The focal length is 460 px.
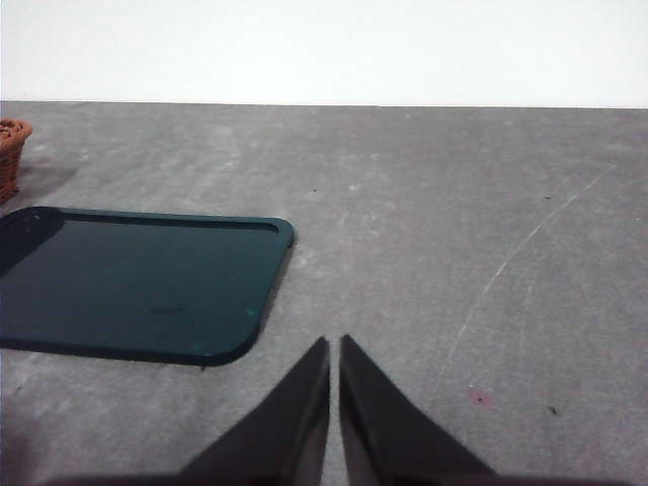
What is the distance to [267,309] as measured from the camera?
0.314m

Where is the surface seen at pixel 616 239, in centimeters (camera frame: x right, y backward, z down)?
(23.2, -37.4, -0.2)

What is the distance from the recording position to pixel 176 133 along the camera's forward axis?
0.612 m

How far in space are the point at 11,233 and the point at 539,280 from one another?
1.430 ft

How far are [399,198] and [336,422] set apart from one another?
0.255m

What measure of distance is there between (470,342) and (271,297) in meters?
0.137

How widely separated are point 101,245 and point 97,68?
18.42 inches

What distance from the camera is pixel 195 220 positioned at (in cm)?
40.8

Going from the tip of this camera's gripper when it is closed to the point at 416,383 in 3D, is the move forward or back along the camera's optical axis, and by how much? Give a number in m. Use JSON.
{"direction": "forward", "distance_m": 0.135}

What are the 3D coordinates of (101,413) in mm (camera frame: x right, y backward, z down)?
(-124, -246, 92)

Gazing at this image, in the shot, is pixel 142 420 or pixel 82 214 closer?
pixel 142 420

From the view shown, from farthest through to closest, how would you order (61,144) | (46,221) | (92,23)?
1. (92,23)
2. (61,144)
3. (46,221)

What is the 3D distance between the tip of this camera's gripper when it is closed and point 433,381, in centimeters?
15.5

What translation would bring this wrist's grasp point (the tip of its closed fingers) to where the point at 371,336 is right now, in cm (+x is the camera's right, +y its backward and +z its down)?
(2.4, -16.6, 3.1)

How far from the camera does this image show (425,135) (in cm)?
58.6

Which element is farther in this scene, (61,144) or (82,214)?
(61,144)

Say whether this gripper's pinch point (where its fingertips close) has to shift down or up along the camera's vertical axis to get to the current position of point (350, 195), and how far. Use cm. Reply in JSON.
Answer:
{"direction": "up", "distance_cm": 7.5}

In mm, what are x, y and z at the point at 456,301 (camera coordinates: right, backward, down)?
(86, -315, 41)

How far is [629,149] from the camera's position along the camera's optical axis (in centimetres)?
52.9

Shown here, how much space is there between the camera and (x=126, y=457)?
22.5 centimetres

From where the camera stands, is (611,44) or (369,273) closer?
(369,273)

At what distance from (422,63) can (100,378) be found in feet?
1.881

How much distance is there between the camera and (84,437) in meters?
0.235

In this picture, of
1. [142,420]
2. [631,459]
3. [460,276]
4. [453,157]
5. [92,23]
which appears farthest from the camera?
[92,23]

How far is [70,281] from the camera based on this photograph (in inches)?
13.38

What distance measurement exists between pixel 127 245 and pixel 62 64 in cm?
51.2

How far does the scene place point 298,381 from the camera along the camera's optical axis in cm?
9.5
